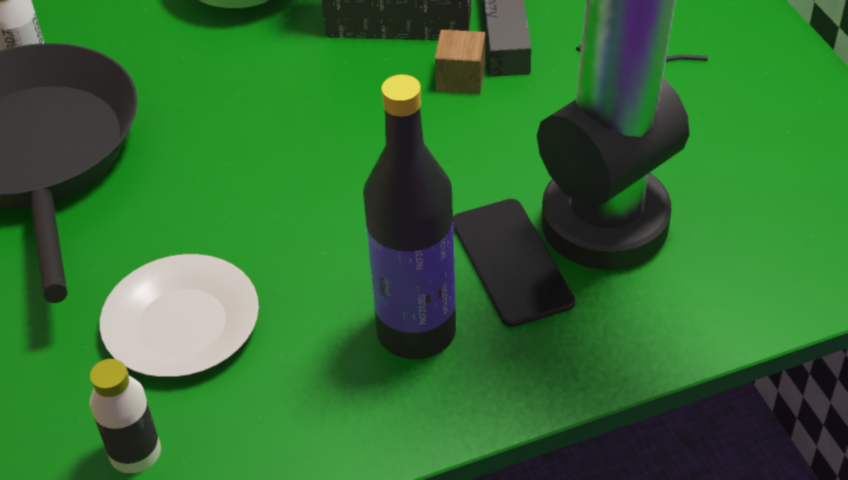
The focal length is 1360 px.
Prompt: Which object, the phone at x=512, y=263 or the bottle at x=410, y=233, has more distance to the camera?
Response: The phone.

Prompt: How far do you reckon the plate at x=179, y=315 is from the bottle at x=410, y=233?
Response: About 29 cm.

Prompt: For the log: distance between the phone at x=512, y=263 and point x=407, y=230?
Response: About 22 cm.

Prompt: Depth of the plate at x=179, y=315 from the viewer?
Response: About 131 cm.

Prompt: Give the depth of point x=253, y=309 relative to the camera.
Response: About 130 cm.

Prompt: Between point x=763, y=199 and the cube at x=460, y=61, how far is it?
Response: About 36 cm.

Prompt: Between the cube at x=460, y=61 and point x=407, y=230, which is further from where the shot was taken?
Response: The cube at x=460, y=61.

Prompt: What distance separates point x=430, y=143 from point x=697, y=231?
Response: About 30 cm.

